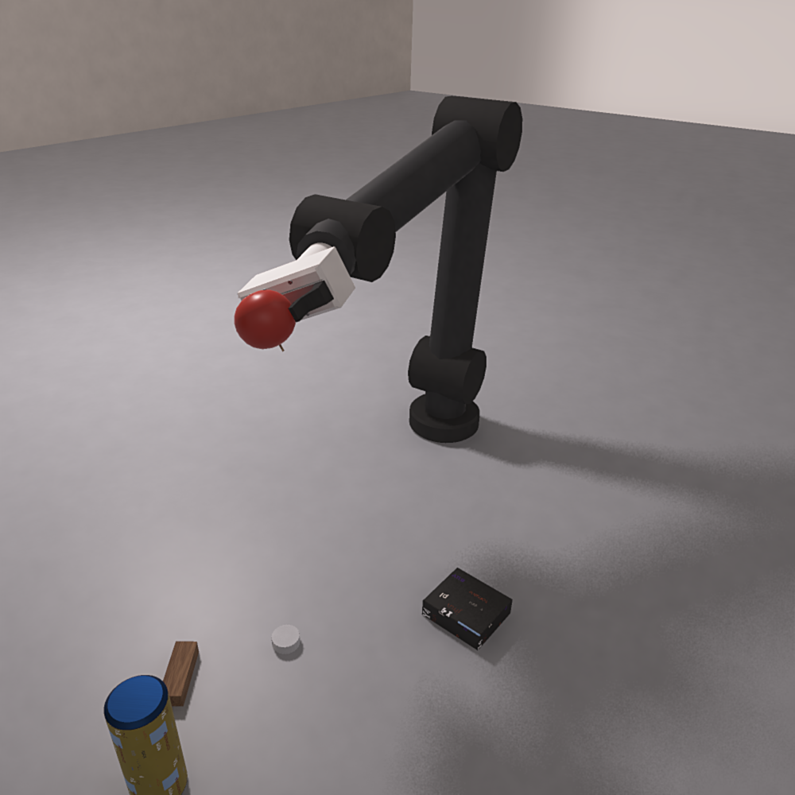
The cap @ [285, 639] lies at roughly 79.1 centimetres from the camera.
In this photo, of point [472, 250] and the block @ [180, 671], the more distant one is point [472, 250].
The estimated depth of the can @ [145, 737] from the camera is 57.7 centimetres.
The camera depth at the box @ [467, 607] is 82.0 centimetres.
The range from the camera to point [463, 127] is 95.0 centimetres.
Comparing how far point [160, 693] and point [450, 372] are from the camera, the nearer is point [160, 693].
Of point [420, 126] and point [405, 239], the one with the larger depth is point [420, 126].
